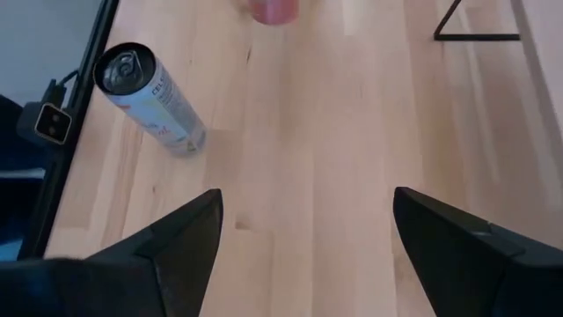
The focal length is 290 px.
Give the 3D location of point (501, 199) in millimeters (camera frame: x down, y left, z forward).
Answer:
(49, -270, 345)

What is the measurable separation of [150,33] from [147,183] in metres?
0.249

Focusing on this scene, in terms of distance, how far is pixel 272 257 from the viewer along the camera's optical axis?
33.5cm

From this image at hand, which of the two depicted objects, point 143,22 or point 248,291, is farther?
point 143,22

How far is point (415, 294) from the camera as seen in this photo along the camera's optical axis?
315mm

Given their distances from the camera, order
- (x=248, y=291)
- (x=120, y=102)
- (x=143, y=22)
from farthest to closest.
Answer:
(x=143, y=22)
(x=248, y=291)
(x=120, y=102)

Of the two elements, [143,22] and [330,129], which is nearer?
[330,129]

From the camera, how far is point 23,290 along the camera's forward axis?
1.39 inches

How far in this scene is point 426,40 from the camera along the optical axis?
42.6 centimetres

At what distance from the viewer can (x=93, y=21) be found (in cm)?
46.4

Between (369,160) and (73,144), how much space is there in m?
0.403

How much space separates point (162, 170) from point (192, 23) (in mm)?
246

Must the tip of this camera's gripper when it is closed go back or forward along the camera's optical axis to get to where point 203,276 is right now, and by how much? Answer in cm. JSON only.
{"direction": "back", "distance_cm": 2.2}

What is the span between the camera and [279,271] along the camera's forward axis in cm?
32.9

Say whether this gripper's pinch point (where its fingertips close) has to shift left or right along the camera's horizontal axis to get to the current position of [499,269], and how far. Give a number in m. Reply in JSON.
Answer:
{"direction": "right", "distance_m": 0.037}

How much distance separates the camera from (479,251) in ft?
0.218

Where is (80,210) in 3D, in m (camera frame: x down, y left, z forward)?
(0.065, 0.256, 0.364)

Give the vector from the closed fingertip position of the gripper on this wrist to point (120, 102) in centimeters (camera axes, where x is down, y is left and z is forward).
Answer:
(-6.7, 14.7, 13.3)

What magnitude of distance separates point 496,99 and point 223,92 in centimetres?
38.0

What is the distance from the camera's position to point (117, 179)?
1.231ft

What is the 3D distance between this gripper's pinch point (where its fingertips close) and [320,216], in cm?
24.7

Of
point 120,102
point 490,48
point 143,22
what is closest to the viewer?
point 120,102

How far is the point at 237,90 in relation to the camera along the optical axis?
41.1cm

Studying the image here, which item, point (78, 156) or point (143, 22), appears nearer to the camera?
point (78, 156)

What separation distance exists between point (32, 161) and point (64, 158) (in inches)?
1.84

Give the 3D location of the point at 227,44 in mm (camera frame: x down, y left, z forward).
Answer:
(-177, 81, 439)

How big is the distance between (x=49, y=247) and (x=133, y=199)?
0.374 ft
